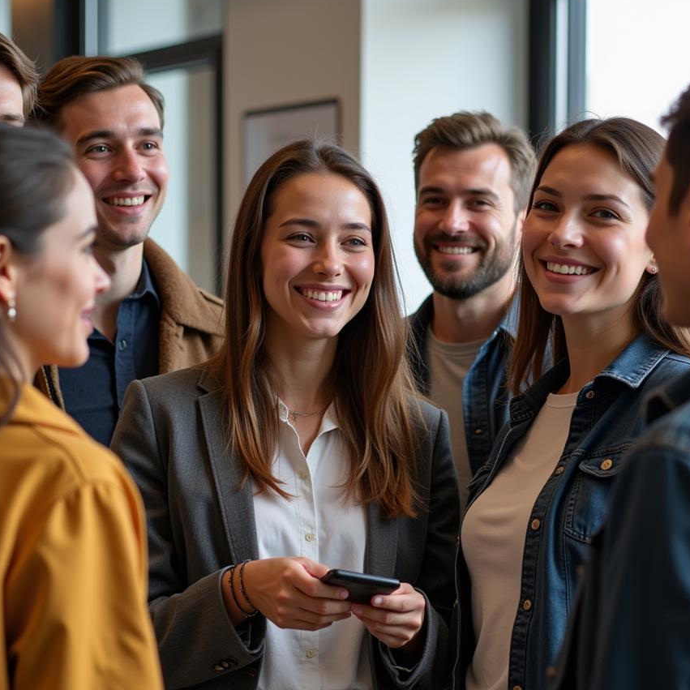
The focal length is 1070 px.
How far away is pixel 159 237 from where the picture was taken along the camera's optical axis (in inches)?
243

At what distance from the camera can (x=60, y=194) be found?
1.20 metres

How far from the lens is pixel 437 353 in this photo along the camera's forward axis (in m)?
2.67

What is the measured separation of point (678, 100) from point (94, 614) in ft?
2.84

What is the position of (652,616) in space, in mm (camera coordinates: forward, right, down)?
(1016, 294, 260)

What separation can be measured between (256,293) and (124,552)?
999 mm

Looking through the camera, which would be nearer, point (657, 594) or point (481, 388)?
point (657, 594)

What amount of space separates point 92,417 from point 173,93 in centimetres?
381

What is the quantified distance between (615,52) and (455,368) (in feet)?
6.49

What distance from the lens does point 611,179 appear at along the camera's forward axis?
1863 mm

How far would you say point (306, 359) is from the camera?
2.10 metres

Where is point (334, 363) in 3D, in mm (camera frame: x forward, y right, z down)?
(2168, -21, 38)

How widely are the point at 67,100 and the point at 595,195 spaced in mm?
1339

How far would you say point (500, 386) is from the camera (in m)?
2.39

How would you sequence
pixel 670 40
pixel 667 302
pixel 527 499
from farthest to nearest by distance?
pixel 670 40 > pixel 527 499 > pixel 667 302

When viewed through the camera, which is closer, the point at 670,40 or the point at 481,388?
the point at 481,388

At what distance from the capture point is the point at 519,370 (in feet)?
6.90

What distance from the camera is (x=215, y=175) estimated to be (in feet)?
18.0

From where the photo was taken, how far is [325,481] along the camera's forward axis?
1991 millimetres

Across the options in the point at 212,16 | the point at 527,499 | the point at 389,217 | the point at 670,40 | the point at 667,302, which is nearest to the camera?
the point at 667,302

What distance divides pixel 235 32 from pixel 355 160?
2.78 m

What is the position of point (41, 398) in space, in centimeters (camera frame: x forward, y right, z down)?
(120, -34, 6)
